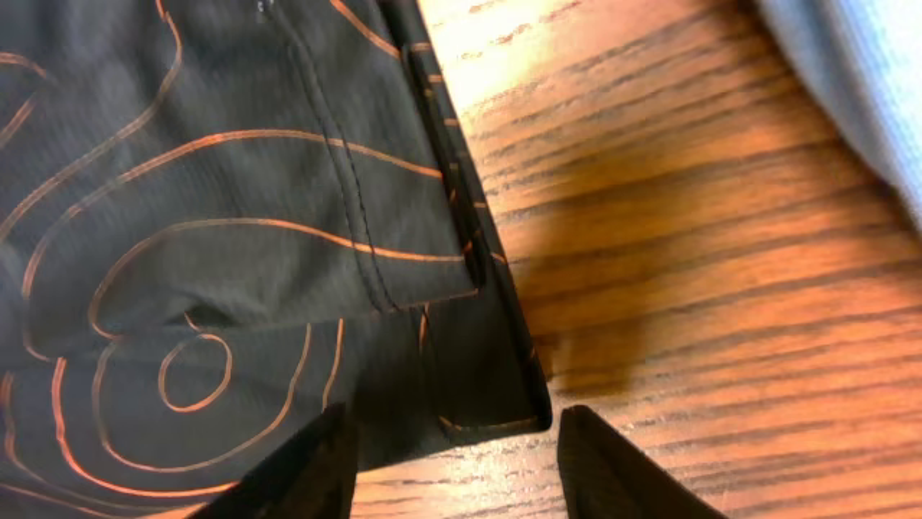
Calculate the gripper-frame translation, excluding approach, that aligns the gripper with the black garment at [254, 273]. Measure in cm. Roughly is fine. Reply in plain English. It needs 5 centimeters to the left and 2 centimeters up.
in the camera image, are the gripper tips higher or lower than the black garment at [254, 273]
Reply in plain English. The gripper tips are lower in the camera image.
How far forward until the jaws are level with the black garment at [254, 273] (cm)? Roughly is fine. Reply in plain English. 2 centimeters.
